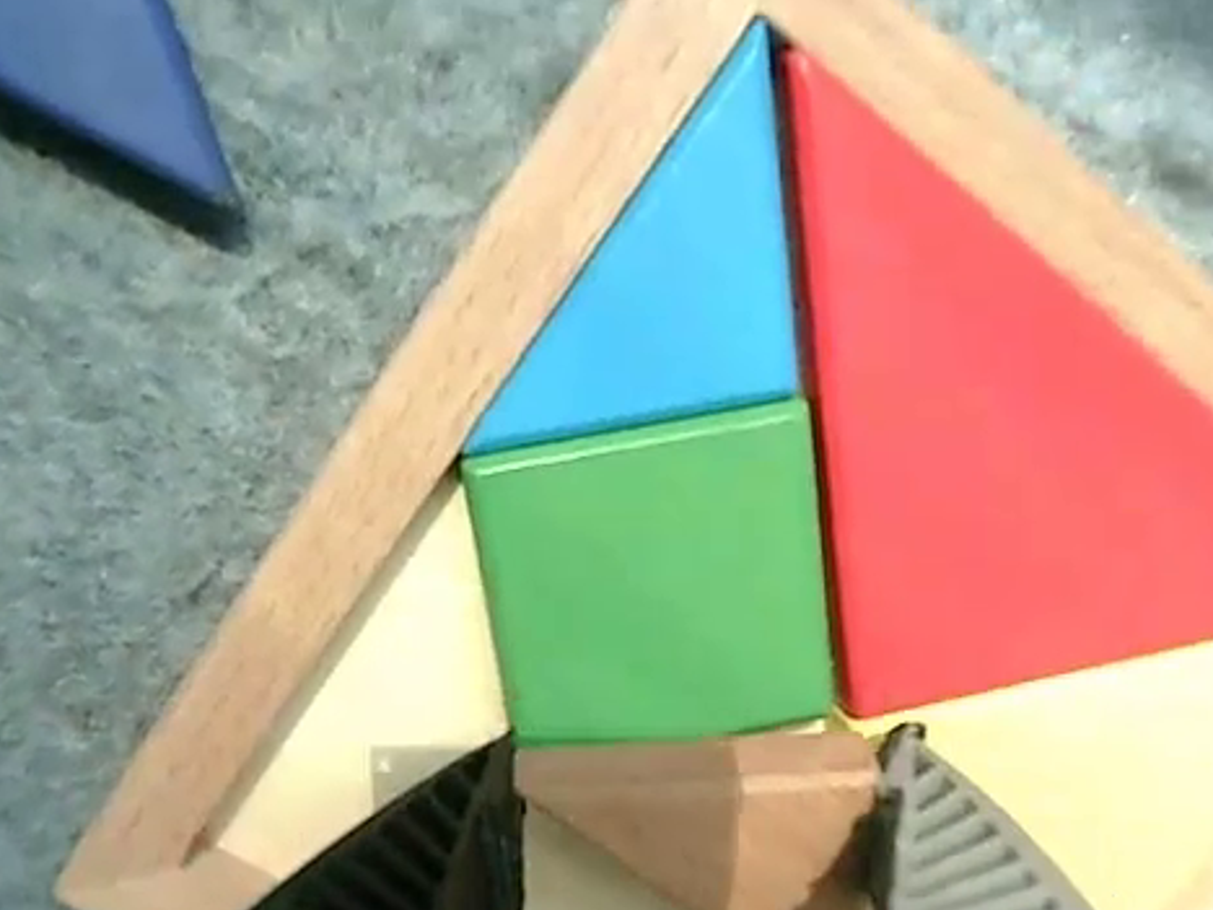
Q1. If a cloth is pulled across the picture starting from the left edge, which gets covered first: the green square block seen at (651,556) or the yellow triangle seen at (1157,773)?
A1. The green square block

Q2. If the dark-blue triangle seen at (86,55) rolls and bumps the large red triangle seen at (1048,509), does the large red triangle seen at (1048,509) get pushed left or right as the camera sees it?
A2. Right

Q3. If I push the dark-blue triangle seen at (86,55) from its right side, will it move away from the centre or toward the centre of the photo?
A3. Away from the centre

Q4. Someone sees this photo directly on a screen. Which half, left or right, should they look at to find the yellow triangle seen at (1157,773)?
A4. Right

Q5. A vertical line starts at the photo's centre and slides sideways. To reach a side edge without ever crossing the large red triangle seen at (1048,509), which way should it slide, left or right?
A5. Left

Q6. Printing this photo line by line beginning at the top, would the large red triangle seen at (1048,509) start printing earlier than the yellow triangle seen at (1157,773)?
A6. Yes

